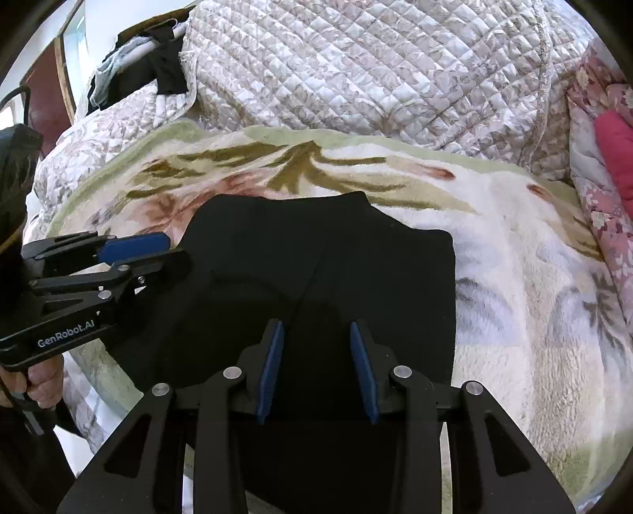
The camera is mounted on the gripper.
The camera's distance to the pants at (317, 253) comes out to 16.0 cm.
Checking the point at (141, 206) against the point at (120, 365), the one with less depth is the point at (120, 365).
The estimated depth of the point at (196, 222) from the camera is 18.5 cm.
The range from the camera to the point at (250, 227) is 17.8 cm.
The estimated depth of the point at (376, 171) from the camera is 27.7 cm.
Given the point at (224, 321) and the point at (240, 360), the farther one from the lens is the point at (224, 321).
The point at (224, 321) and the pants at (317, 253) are 7.3 cm apart.
